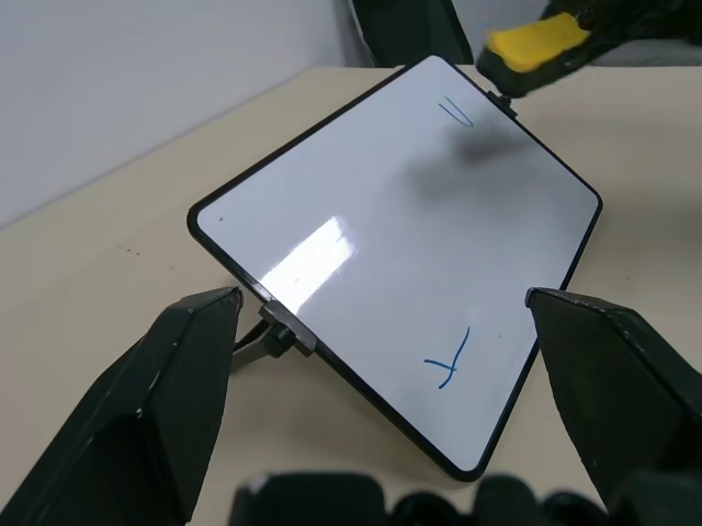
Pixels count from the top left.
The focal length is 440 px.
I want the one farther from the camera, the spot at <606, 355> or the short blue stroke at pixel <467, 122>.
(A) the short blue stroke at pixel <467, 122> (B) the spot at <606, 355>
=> (A)
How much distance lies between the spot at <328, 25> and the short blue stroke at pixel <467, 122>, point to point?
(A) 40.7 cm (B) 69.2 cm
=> (B)
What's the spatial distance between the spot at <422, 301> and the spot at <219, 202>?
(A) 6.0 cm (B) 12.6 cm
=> (B)
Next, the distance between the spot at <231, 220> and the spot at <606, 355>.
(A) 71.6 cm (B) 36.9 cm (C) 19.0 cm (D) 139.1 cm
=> (C)
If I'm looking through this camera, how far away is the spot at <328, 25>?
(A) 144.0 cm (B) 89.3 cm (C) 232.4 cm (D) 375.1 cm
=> (B)
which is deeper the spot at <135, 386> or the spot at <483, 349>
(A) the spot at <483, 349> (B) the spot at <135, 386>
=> (A)
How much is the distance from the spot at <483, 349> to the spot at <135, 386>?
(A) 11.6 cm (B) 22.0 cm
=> (B)
